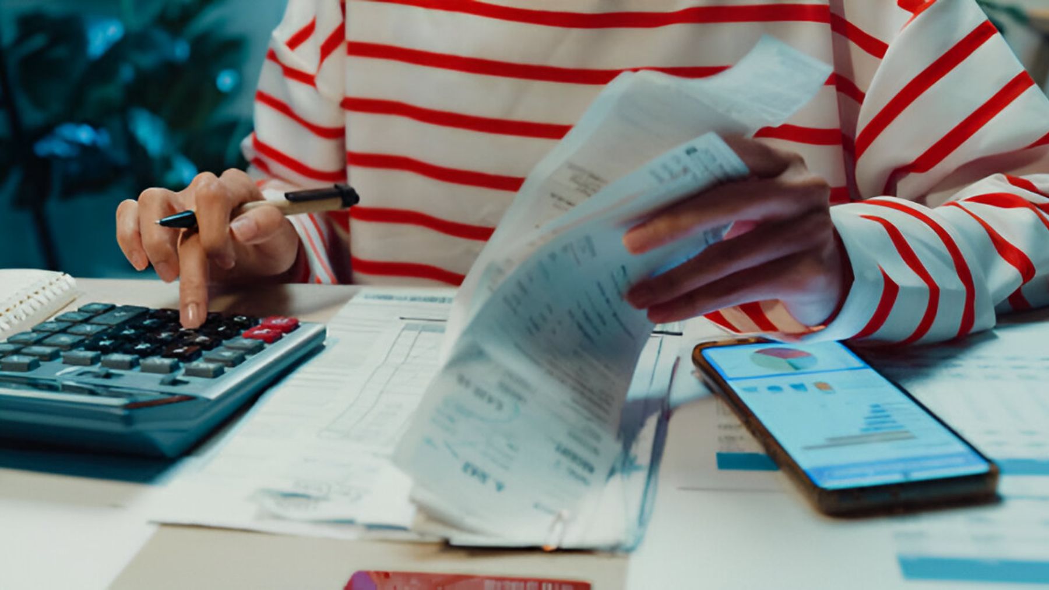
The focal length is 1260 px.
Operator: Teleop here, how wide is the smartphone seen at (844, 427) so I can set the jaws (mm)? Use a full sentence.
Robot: To fit around the smartphone seen at (844, 427), the fingers should spread 64 millimeters.
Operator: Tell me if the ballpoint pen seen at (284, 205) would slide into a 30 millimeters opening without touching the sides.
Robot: yes
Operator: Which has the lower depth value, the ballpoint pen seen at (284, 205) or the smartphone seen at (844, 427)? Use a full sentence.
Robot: Of the ballpoint pen seen at (284, 205) and the smartphone seen at (844, 427), the shallower in depth is the smartphone.
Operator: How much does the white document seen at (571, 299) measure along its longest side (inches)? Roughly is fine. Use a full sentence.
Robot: At its longest, the white document seen at (571, 299) measures roughly 10 inches.
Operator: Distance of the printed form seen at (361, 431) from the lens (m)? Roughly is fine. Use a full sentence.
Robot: The z-distance from the camera to the printed form seen at (361, 431) is 0.58 meters.
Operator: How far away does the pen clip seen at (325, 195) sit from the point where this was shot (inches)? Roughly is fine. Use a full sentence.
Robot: From the viewpoint of this photo, the pen clip seen at (325, 195) is 30 inches away.
